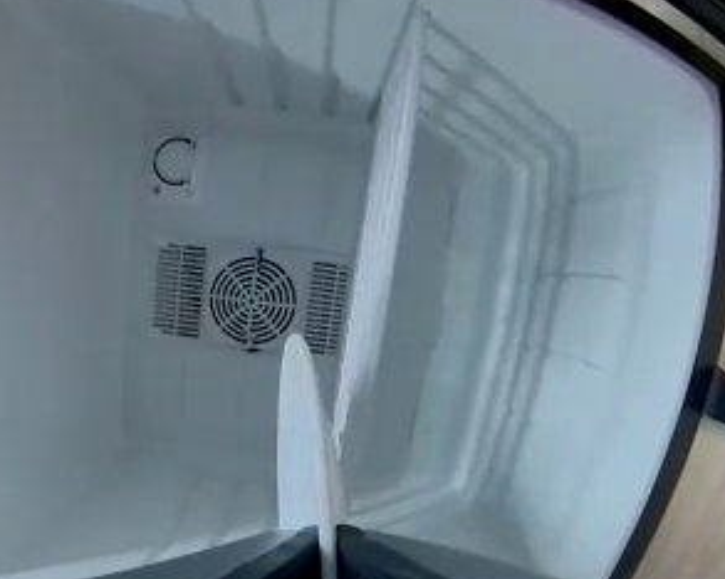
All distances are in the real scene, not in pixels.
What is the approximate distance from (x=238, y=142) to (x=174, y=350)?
207 millimetres

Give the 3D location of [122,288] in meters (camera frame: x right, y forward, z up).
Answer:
(-0.229, 0.319, 0.006)

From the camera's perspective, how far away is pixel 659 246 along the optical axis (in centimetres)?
20.5

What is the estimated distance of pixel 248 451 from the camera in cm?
34.5

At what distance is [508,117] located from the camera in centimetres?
27.1

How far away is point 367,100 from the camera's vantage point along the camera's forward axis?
0.28m

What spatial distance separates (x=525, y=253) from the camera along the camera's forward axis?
0.35 metres

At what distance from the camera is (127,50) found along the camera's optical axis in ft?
0.70

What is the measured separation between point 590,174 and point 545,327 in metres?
0.13

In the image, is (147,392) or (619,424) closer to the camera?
(619,424)

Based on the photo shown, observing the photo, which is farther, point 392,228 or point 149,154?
point 149,154

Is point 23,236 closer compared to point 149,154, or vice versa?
point 23,236

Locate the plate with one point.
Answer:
(300, 451)

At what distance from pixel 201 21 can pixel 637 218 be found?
30.0cm

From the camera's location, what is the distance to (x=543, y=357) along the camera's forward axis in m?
0.30

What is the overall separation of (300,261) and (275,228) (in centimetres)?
3.8

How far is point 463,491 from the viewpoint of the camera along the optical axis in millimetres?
355

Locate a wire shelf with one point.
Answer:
[382,236]

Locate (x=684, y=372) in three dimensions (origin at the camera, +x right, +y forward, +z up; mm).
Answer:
(183, 174, -41)
